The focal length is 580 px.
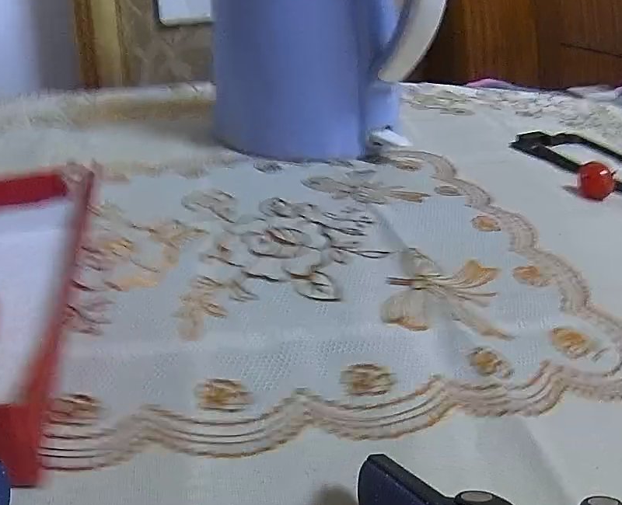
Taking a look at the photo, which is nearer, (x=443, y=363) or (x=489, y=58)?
(x=443, y=363)

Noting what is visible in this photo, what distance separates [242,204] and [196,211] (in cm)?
2.8

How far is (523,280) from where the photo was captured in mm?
283

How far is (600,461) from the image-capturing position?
0.177m

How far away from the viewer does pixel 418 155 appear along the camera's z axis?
0.445 meters

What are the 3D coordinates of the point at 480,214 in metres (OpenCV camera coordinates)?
(0.105, -0.025, 0.348)

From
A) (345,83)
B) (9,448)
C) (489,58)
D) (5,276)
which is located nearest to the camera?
(9,448)

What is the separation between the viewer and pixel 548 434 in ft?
0.619

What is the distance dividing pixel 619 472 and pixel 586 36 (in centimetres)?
119.0

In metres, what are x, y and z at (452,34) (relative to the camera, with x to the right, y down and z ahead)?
(0.273, -0.402, 1.006)

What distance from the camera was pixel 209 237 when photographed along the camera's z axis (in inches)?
12.11

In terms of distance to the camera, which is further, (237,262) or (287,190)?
(287,190)

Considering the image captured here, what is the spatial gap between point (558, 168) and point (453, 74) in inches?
25.31

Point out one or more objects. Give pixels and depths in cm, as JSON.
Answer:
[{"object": "blue kettle", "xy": [301, 1], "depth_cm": 37.4}, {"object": "red tomato", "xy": [596, 180], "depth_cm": 38.4}]

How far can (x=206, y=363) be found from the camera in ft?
0.706

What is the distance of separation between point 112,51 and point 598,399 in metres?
0.848

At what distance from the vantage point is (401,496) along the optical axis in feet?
0.351

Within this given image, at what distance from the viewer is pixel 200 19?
88.5cm
